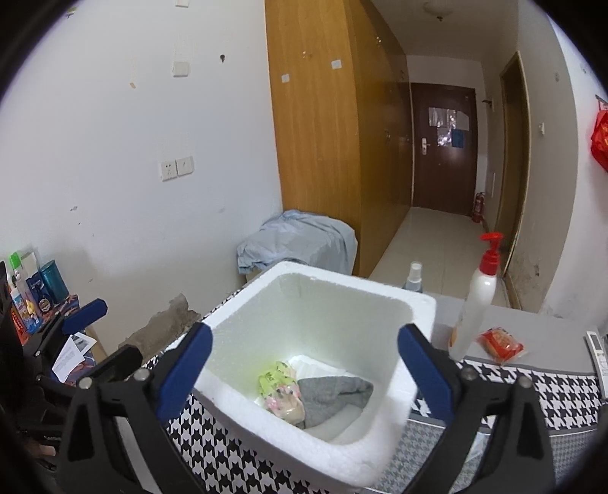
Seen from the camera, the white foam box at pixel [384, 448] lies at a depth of 9 cm.
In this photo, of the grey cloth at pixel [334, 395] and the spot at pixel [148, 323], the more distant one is the spot at pixel [148, 323].
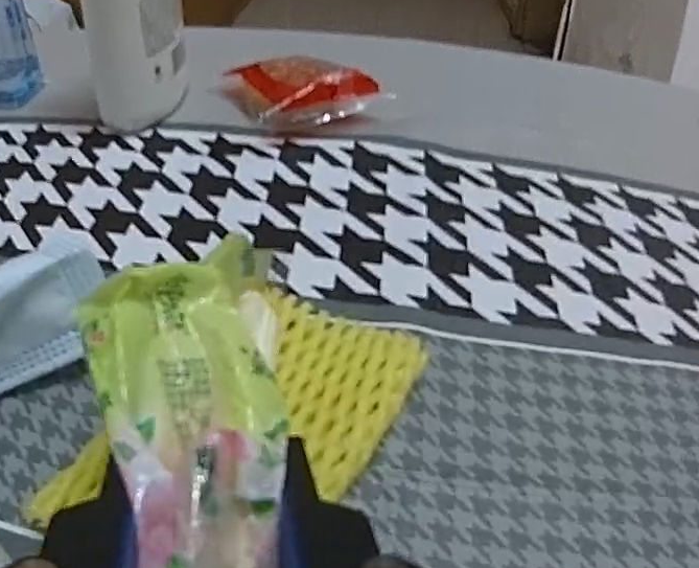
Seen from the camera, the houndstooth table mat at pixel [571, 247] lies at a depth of 28 cm.
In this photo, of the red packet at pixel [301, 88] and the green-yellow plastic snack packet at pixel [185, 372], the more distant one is the red packet.
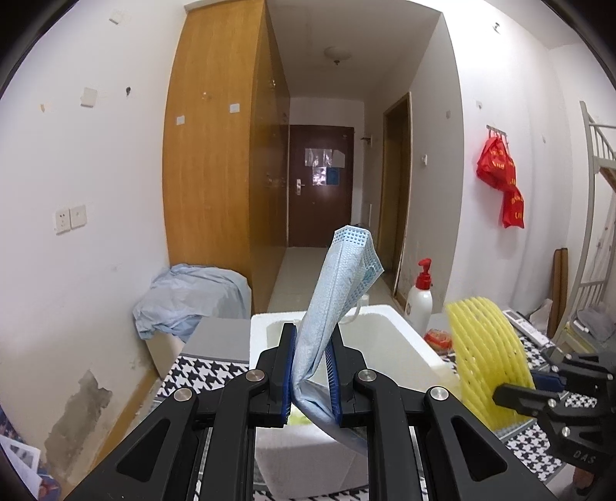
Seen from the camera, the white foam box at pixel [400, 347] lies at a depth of 24 cm.
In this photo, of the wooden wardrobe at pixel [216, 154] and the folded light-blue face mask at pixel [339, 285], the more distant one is the wooden wardrobe.
